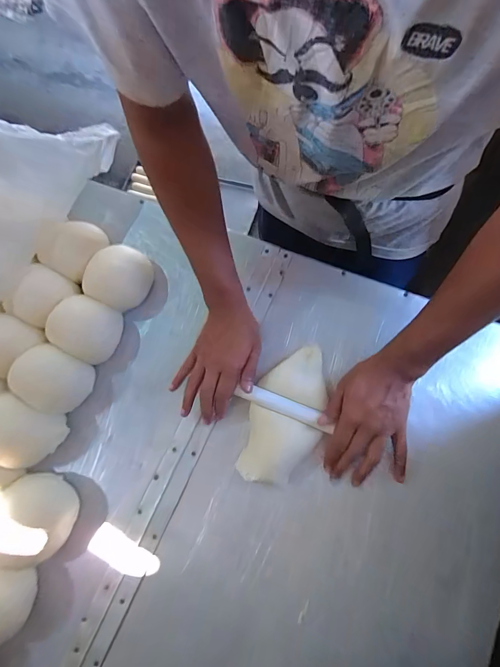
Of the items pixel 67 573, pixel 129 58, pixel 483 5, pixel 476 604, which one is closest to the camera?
pixel 483 5

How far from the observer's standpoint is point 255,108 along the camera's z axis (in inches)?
13.56

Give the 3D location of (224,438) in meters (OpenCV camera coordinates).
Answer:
(-0.034, 0.149, 0.498)

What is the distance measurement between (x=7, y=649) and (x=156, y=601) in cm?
19.4

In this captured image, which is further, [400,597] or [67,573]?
[67,573]

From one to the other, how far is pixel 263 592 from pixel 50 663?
28.3 cm

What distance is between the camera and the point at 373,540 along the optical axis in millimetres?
434

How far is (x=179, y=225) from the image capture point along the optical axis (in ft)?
1.434

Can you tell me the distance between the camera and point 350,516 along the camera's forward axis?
446mm

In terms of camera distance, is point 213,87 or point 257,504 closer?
point 213,87

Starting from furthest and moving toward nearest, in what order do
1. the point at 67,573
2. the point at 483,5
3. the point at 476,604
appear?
the point at 67,573 → the point at 476,604 → the point at 483,5

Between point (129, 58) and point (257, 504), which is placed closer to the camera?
point (129, 58)

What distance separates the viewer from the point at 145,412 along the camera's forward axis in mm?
535

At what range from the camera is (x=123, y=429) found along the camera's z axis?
0.531 m

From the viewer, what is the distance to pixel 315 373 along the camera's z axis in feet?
1.572

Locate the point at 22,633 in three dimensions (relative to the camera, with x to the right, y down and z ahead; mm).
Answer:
(-288, 382, 470)

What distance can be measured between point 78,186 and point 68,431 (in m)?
0.410

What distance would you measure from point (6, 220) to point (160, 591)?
0.623 metres

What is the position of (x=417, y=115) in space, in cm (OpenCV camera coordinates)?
(14.0, -18.0, 27.2)

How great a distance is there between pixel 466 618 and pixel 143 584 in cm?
39.5

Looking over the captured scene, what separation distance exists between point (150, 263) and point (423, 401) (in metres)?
0.476

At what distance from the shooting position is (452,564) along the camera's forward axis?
40.7cm

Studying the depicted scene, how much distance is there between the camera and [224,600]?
44.5 cm
